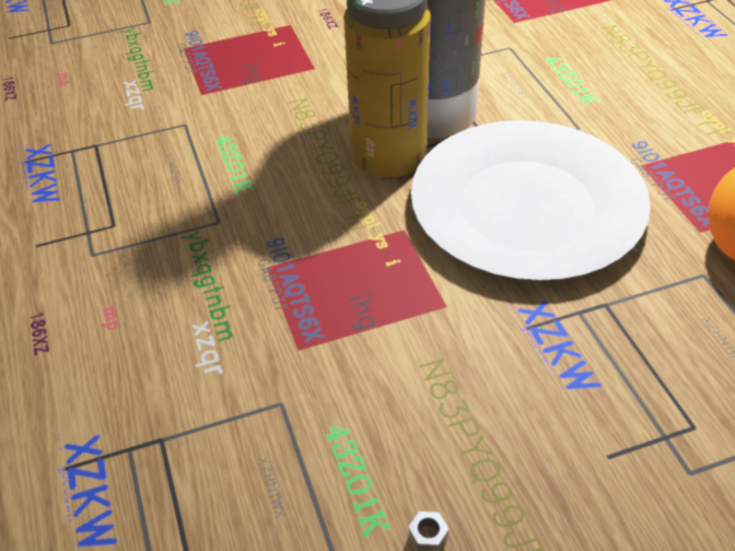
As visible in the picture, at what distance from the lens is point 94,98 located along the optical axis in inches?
31.19

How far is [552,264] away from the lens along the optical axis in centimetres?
62.0

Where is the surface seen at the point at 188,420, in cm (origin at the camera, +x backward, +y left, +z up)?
(-55.4, 11.4, -9.2)

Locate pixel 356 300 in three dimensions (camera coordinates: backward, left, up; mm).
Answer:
(-618, 8, -17)

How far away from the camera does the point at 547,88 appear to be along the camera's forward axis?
782mm

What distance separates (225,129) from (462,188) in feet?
0.712

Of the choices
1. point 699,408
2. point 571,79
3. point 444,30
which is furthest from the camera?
point 571,79

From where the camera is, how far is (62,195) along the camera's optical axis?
2.309 ft

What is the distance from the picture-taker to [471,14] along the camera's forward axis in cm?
66.3

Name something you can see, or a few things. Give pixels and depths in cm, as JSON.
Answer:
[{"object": "nut", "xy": [432, 522], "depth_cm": 49.6}, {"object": "plate", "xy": [531, 200], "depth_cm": 67.7}]

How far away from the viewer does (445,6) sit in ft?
2.123

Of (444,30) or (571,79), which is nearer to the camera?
(444,30)

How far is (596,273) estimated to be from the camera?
629 mm

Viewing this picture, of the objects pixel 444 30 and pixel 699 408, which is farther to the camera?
pixel 444 30

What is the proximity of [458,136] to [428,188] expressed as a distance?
6.7cm

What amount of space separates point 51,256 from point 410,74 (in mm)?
302

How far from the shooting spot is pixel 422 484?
0.519m

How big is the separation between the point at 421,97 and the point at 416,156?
5.4cm
